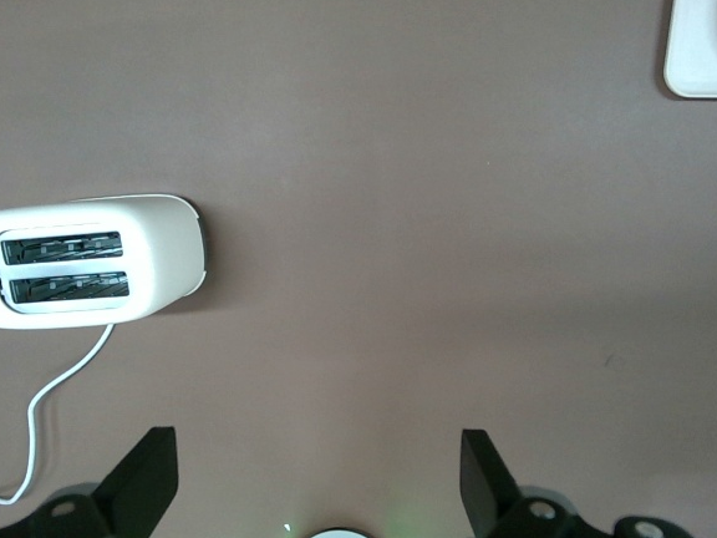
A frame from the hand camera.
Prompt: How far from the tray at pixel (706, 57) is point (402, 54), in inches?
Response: 14 inches

